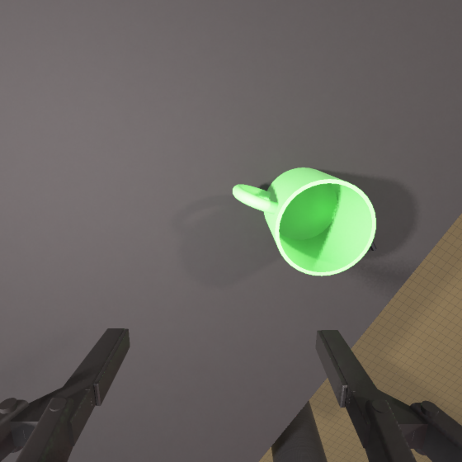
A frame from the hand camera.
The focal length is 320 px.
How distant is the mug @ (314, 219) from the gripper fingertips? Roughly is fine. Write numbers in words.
Twenty-two centimetres.
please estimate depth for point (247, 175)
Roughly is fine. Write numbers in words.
Thirty-two centimetres.
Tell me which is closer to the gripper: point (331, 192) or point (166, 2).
Point (331, 192).
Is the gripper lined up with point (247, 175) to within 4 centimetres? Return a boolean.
False
